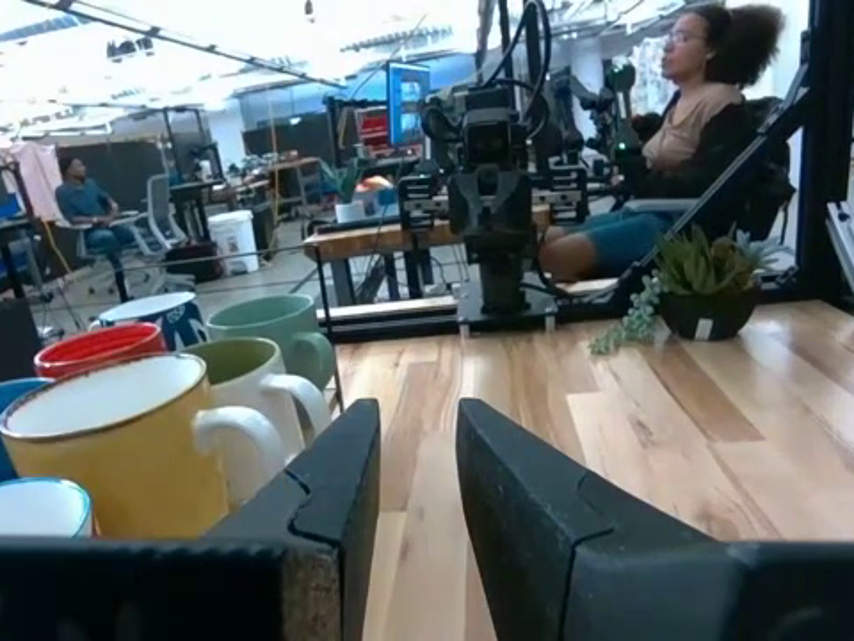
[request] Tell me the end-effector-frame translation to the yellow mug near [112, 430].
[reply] 12.0 cm to the left, then 6.8 cm down, then 11.5 cm forward
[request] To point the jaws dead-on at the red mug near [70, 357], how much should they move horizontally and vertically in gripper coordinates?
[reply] 22.4 cm to the left, then 10.3 cm down
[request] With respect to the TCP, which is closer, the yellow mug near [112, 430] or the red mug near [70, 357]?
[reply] The yellow mug
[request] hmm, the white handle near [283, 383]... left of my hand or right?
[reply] Left
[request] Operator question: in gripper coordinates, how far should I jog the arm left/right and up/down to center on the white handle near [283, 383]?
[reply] 6.4 cm to the left, then 9.5 cm down
